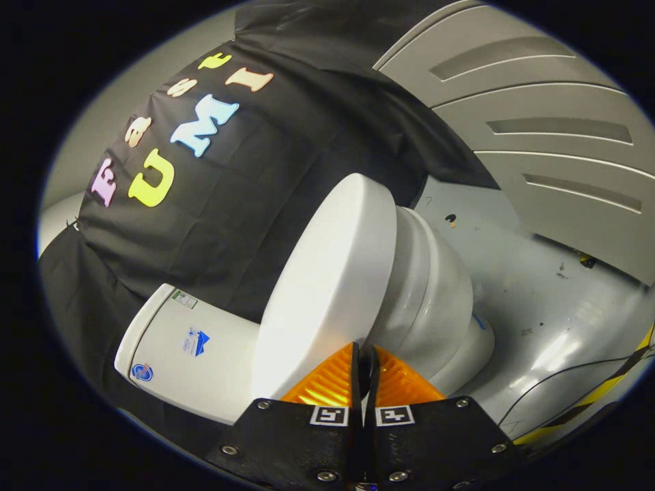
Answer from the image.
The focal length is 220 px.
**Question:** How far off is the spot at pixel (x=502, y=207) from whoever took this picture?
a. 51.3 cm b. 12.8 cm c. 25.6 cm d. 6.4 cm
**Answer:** a

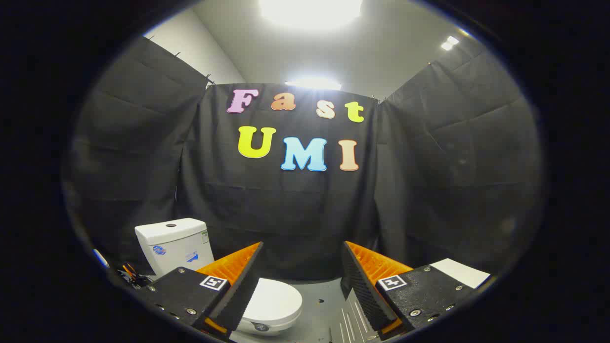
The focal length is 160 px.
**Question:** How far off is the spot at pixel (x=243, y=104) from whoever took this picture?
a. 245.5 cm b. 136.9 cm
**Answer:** b

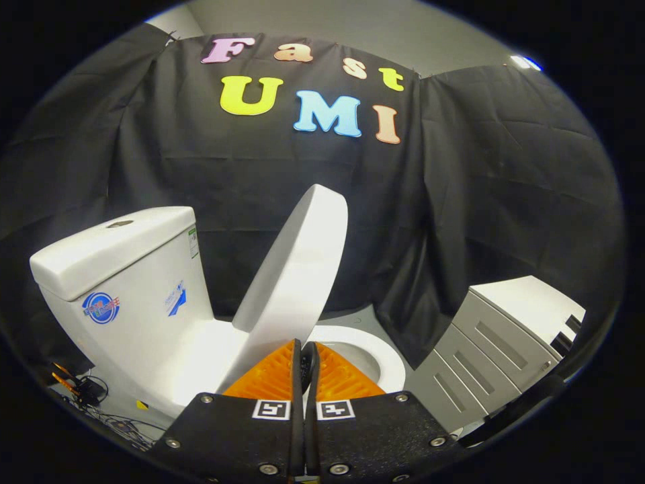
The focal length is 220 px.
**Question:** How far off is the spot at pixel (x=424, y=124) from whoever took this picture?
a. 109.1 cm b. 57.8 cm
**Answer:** a

